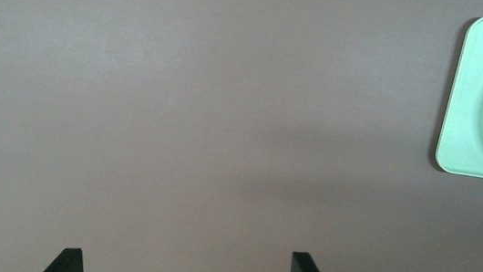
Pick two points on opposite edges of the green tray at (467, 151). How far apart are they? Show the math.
Real size ~ 24.4 cm
Edge pixels: (467, 32), (467, 174)
Size in pixels = 174 - 32 = 142 px
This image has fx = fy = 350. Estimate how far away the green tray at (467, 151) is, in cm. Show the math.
Distance = focal length * real size / size in pixels = 350 * 24.4 / 142 = 60.1 cm
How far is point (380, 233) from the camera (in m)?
0.64
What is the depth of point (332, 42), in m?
0.59
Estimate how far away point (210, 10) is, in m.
0.59
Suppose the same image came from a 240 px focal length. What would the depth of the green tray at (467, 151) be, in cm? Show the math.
Distance = focal length * real size / size in pixels = 240 * 24.4 / 142 = 41.2 cm
